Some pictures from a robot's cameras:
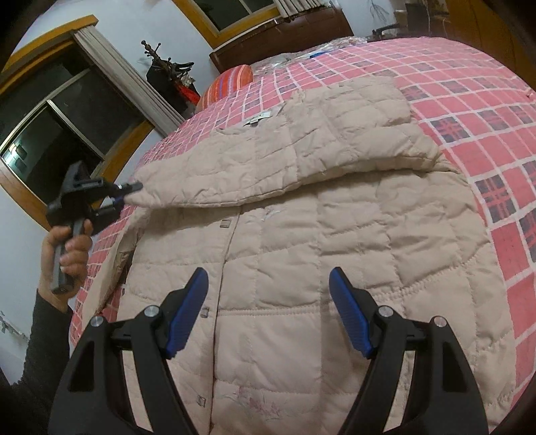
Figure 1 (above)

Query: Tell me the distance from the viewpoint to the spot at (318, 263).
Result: 0.149 metres.
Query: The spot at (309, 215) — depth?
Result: 0.178 metres.
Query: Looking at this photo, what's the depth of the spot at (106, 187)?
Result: 0.248 metres.
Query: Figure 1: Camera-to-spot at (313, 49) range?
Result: 1.615 metres.
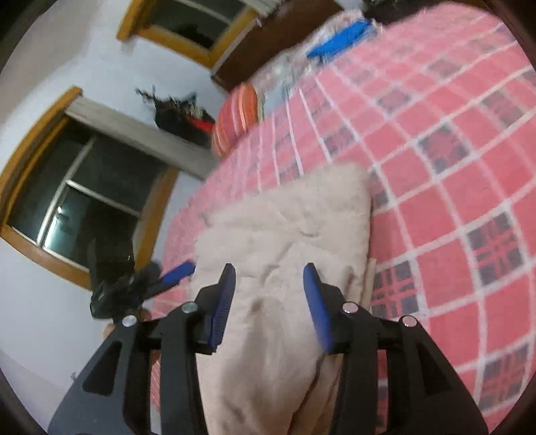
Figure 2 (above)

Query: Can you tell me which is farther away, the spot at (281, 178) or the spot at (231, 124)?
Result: The spot at (231, 124).
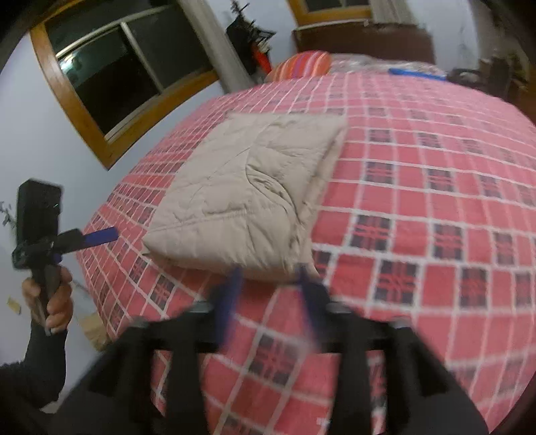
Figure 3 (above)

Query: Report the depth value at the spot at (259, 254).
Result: 0.177 metres.
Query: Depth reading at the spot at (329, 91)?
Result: 0.495 metres.
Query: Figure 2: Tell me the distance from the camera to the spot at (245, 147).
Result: 0.531 metres.
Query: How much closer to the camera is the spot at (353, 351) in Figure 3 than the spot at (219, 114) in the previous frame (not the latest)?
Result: 1.344 metres.
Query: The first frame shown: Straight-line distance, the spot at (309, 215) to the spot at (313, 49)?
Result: 2.381 metres.
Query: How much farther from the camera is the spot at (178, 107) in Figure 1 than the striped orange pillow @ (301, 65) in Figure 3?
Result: 0.754 metres.
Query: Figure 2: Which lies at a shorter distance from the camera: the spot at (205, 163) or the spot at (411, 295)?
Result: The spot at (411, 295).
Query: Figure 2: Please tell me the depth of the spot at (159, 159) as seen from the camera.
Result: 1.901 metres.
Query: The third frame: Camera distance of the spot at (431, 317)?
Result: 0.126 metres.
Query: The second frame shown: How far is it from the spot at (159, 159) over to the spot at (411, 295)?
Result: 2.297 metres.
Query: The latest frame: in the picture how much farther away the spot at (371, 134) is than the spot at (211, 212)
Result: 0.088 metres.
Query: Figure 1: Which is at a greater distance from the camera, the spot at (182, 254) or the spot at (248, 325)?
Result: The spot at (182, 254).
